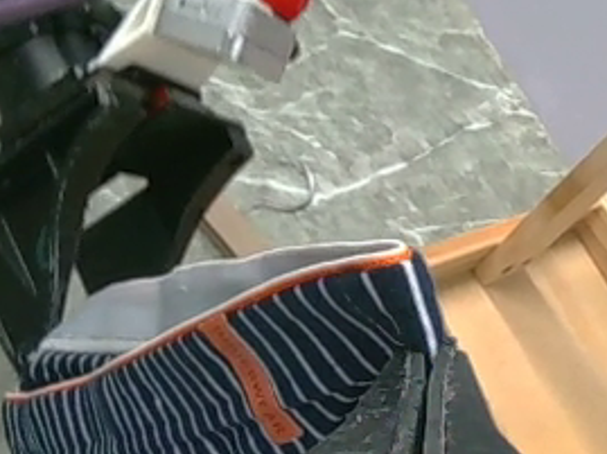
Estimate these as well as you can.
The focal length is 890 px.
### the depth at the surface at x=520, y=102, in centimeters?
84.9 cm.

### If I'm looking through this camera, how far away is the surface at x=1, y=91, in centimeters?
40.4 cm.

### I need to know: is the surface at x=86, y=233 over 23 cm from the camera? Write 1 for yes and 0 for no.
1

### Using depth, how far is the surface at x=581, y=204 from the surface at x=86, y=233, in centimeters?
35.2 cm.

